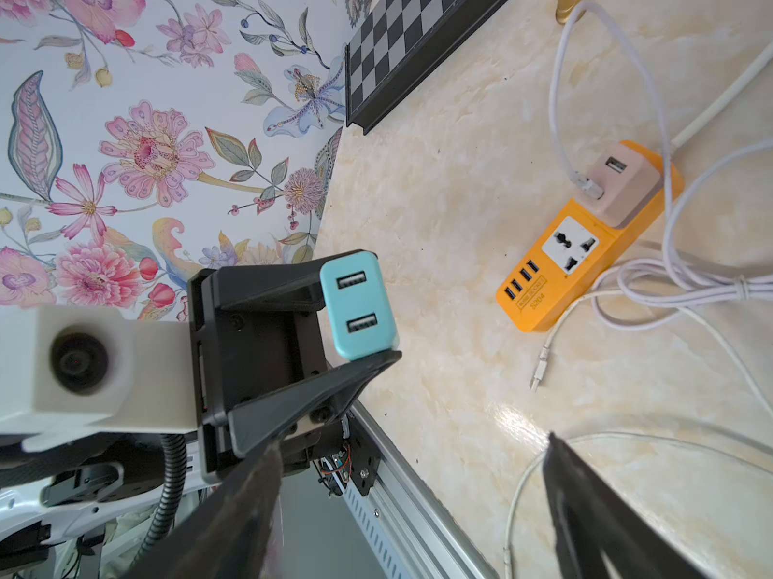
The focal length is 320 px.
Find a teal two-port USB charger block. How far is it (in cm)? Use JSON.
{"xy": [358, 306], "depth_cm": 12.6}
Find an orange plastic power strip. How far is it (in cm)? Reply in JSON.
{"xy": [577, 261], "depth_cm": 25.8}
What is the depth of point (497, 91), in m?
0.371
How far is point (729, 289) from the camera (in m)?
0.202
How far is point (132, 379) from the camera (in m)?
0.117
